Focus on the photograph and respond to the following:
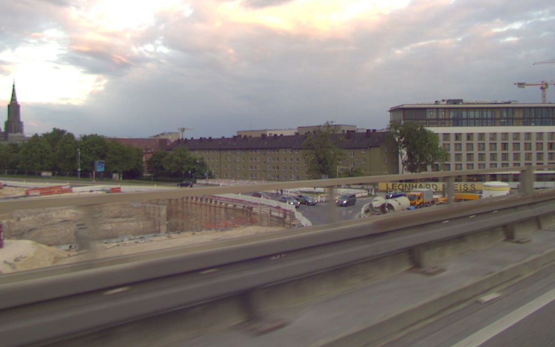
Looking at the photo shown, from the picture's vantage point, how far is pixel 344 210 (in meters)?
78.3

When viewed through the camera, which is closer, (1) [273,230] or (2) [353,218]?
(1) [273,230]

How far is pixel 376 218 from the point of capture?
6729 cm

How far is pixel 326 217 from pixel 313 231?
1566 cm

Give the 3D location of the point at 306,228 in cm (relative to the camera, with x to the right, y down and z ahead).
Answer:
(323, 590, 5559)

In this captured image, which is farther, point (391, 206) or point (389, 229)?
point (391, 206)

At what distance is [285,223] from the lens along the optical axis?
68.2 meters

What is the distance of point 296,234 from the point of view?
63473mm

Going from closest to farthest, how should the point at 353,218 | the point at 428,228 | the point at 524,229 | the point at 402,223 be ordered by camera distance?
the point at 524,229 → the point at 402,223 → the point at 428,228 → the point at 353,218

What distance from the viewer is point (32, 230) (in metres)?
77.6

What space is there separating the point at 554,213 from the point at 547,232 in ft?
3.64

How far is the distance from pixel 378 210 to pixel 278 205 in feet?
51.9

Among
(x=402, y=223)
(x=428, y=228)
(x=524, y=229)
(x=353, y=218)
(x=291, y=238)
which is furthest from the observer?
(x=353, y=218)

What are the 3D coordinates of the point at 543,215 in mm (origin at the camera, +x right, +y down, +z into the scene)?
(4234, 629, 8131)

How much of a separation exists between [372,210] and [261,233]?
21.2m

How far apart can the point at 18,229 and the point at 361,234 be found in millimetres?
55290

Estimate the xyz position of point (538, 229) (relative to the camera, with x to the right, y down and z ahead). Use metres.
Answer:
(4.02, 0.81, 7.85)

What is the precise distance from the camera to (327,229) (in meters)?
59.9

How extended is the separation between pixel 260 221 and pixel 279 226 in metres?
6.11

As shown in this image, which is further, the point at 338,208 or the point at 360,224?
the point at 338,208

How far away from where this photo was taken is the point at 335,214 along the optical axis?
73411mm

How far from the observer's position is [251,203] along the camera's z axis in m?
75.8

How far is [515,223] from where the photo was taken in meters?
7.09
